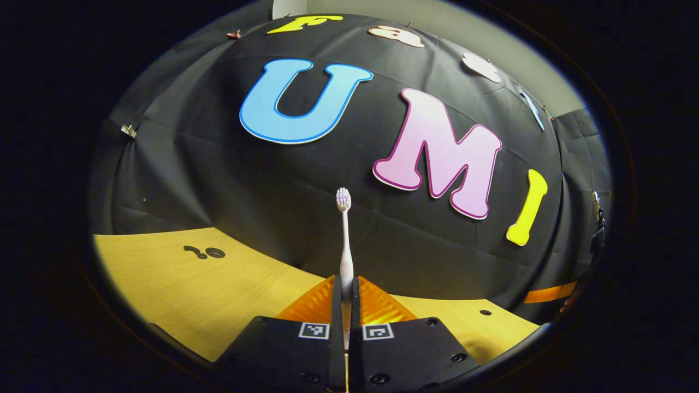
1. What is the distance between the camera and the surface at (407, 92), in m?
0.356m
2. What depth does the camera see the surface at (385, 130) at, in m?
0.366m
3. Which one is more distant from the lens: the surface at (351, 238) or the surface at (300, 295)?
the surface at (351, 238)
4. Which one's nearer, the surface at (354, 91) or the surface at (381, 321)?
the surface at (381, 321)
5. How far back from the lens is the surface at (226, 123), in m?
0.357m
